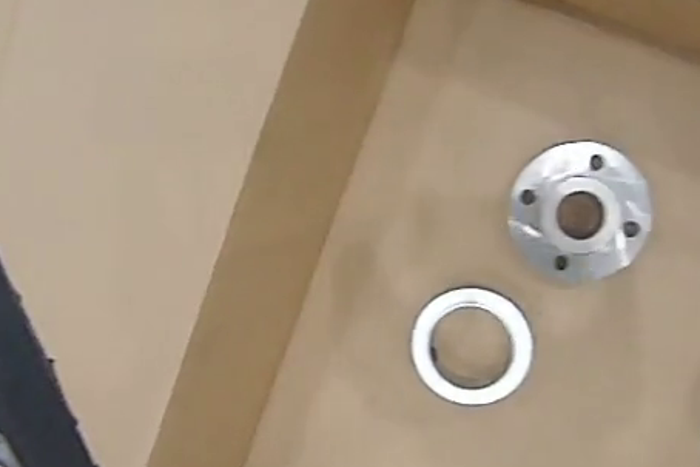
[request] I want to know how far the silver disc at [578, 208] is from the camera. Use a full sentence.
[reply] The silver disc at [578, 208] lies at roughly 0.297 metres from the camera.
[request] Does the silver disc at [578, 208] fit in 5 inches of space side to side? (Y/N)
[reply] Y
